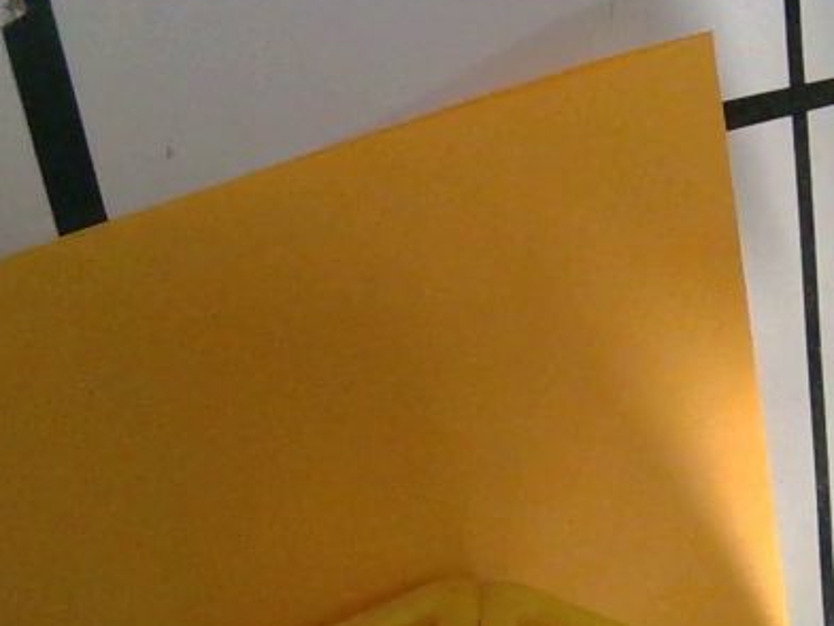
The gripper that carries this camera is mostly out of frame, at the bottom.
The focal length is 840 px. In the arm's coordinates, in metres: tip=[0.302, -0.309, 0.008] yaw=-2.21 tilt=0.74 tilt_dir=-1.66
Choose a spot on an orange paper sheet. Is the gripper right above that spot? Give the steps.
Orange paper sheet: pixel (111, 460)
Spot straight below the gripper: (463, 621)
Error right in the image ~ -0.037 m
Error up in the image ~ 0.025 m
Image right, in the arm's axes = (cos(yaw), sin(yaw)) = (cos(-2.21), sin(-2.21)) = (-0.597, -0.803)
Image up, in the arm's axes = (-sin(yaw), cos(yaw)) = (0.803, -0.597)
Move = error right * image right + error up * image up = -0.037 * (-0.597, -0.803) + 0.025 * (0.803, -0.597) = (0.042, 0.015) m
Target = tip + move = (0.302, -0.309) + (0.042, 0.015) = (0.344, -0.294) m
Length of the move = sqrt(0.042**2 + 0.015**2) = 0.045 m
Lined up (within 0.02 m)? 0.045 >= 0.02, so no
